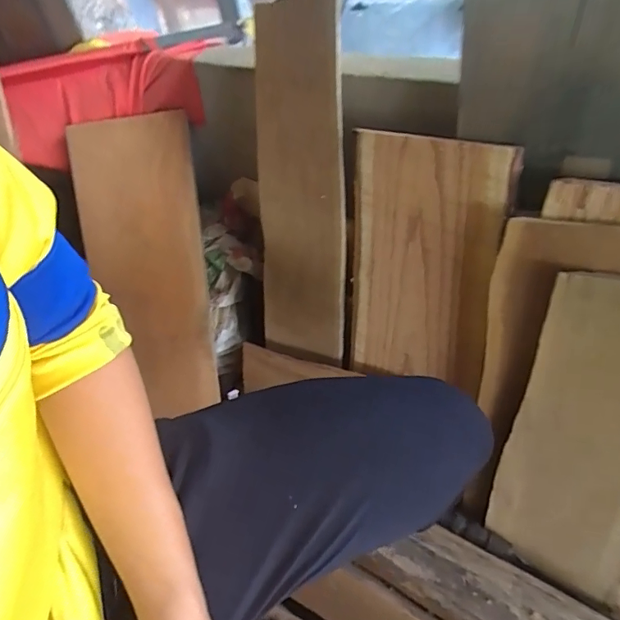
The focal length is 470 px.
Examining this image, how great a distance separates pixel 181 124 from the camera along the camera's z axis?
96.8 centimetres

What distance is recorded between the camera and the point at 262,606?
39.6 centimetres

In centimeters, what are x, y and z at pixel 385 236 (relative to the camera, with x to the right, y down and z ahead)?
(11.0, -10.7, 68.7)

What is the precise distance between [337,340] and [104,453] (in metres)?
0.529

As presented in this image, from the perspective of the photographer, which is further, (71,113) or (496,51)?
(71,113)

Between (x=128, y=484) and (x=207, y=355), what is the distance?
58.2cm

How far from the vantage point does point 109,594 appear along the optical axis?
1.183ft

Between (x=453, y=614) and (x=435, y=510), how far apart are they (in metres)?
0.304

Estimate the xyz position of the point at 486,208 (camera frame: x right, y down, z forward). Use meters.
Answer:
(0.218, -0.125, 0.581)

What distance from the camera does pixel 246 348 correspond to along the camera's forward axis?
918mm

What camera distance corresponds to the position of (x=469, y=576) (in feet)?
2.145

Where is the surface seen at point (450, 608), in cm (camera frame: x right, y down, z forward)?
(19.4, 41.1, 65.1)

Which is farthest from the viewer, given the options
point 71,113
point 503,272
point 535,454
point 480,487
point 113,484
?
point 71,113

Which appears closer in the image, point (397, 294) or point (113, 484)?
point (113, 484)

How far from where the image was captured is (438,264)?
0.654m

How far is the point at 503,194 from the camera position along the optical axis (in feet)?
1.905

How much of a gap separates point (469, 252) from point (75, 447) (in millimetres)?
494

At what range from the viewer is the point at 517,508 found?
2.234ft

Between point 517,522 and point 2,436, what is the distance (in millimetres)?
694

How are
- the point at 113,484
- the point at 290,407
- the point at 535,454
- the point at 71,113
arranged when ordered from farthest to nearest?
the point at 71,113 → the point at 535,454 → the point at 290,407 → the point at 113,484

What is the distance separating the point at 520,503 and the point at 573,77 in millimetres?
605

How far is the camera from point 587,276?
1.689 feet

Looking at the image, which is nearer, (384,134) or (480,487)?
(384,134)
